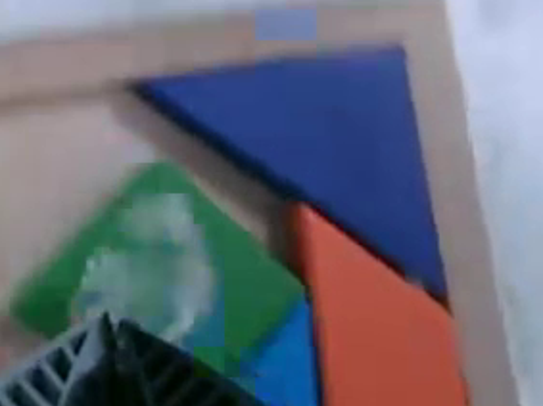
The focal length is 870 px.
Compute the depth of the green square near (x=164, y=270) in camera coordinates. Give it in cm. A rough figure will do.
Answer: 13
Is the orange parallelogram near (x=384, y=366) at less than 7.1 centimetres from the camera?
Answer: No
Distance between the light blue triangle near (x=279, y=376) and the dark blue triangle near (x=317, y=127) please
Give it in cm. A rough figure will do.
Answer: 4
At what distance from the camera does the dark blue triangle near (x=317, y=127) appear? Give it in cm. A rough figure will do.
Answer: 14
